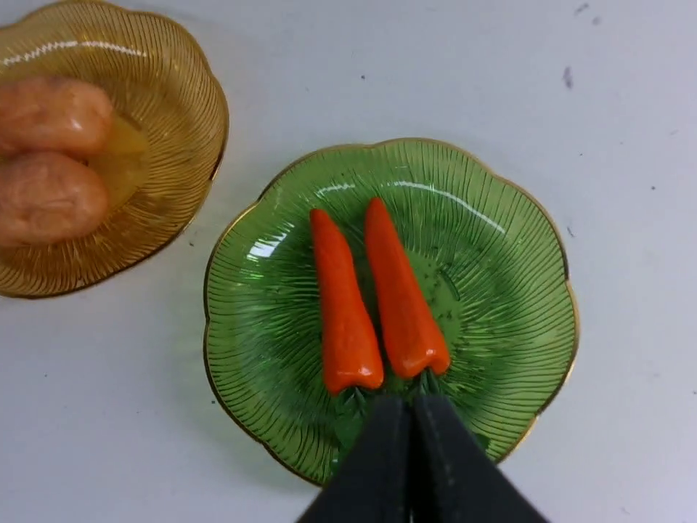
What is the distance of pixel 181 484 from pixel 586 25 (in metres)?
0.479

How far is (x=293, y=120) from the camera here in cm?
54.6

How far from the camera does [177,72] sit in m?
0.529

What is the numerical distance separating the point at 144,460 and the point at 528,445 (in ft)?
0.862

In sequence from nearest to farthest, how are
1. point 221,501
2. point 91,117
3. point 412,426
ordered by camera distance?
point 412,426 → point 221,501 → point 91,117

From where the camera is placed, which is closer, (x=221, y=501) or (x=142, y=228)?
(x=221, y=501)

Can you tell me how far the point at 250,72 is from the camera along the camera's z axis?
0.567 meters

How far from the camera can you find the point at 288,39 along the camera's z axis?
1.884 feet

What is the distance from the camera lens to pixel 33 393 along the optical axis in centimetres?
48.7

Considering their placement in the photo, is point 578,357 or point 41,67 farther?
point 41,67

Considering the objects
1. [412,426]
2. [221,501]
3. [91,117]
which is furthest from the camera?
[91,117]

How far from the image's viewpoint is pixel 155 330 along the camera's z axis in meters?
0.495

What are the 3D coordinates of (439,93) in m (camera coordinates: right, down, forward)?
(0.075, -0.138, 0.541)

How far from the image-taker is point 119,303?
50.5 cm

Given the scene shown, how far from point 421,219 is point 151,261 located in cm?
20.9

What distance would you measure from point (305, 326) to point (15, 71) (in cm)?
32.3

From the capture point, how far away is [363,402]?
0.441 m

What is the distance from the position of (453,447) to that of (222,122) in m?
0.446

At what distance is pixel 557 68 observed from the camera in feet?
1.767

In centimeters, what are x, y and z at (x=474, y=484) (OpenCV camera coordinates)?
(1.6, 2.8, 8.3)

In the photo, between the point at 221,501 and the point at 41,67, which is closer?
the point at 221,501

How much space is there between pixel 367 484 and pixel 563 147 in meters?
0.477

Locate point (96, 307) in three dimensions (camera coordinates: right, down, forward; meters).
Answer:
(-0.188, 0.035, 0.506)
